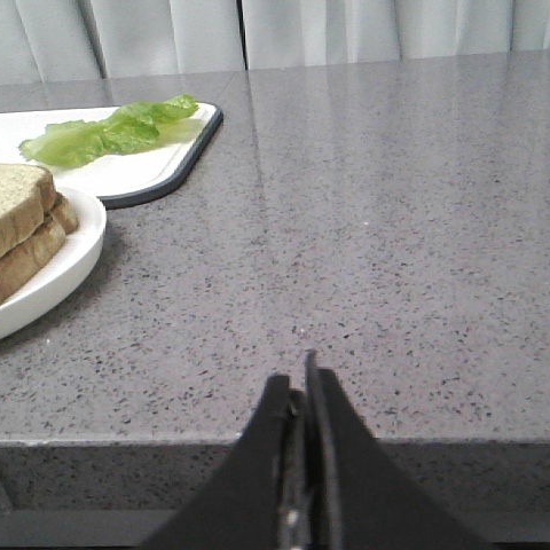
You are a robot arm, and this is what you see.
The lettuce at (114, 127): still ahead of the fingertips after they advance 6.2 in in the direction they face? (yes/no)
Yes.
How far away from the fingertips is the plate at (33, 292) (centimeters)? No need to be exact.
18
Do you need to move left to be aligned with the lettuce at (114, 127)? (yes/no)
Yes.
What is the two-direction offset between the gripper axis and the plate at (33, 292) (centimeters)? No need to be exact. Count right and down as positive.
[-12, 3]
